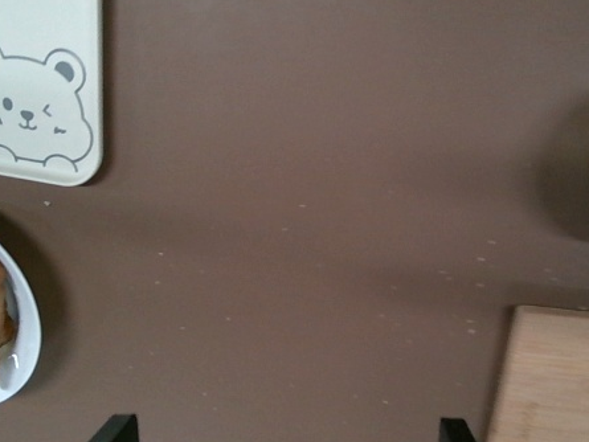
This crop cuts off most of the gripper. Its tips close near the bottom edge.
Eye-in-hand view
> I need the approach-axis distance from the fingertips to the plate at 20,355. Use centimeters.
32.1 cm
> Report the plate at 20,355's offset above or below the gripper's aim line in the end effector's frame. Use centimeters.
down by 8.5 cm
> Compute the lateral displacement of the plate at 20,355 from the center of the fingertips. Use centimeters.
left by 28.2 cm
